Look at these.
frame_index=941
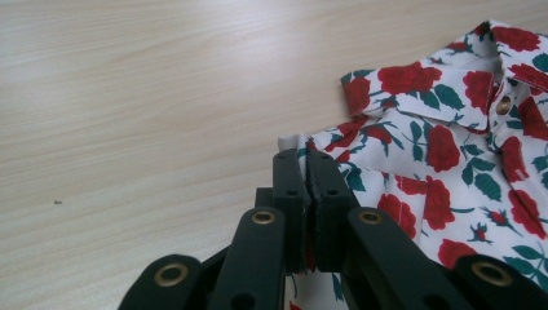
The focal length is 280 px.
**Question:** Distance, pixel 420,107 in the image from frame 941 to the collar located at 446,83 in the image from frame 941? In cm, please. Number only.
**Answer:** 3

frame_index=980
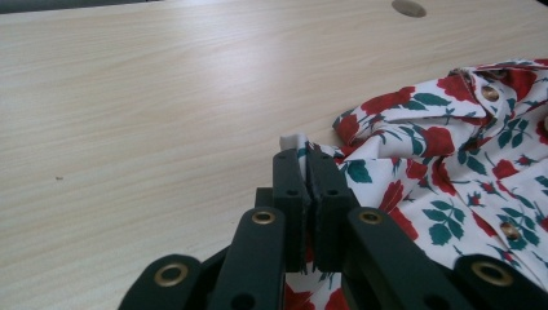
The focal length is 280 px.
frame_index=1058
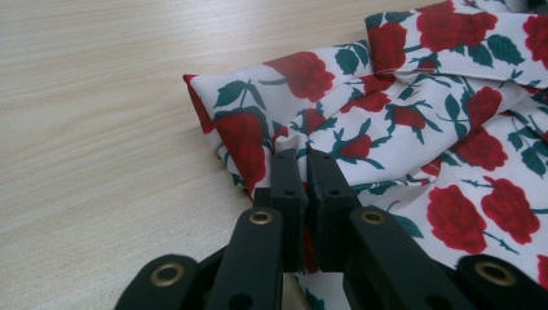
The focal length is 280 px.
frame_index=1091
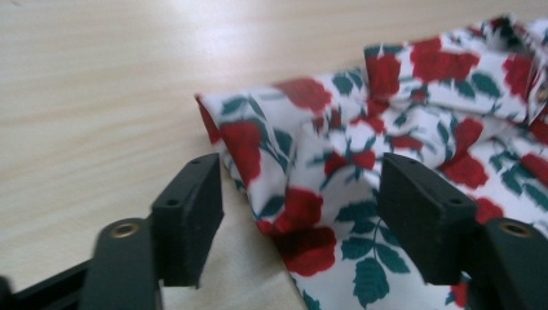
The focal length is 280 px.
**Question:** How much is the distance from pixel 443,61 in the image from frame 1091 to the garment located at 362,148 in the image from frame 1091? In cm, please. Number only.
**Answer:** 10

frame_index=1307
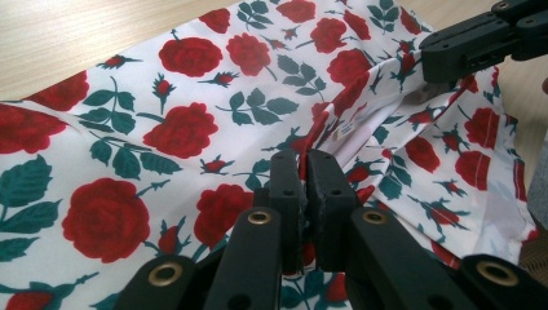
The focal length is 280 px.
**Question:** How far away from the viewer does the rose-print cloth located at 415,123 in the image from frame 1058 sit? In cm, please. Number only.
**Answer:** 14

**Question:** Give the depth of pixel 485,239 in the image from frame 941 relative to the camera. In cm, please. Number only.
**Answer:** 16

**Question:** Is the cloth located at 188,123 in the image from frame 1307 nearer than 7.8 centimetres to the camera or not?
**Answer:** no

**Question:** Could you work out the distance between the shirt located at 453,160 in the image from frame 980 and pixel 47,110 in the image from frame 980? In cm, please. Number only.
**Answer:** 32

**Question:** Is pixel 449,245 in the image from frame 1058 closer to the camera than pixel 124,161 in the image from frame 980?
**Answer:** yes

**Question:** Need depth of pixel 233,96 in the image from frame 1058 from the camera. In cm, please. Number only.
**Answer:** 10

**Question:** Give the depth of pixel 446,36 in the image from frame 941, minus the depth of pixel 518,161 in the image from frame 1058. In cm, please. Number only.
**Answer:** 12

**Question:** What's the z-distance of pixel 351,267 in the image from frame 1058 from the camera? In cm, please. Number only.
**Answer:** 7

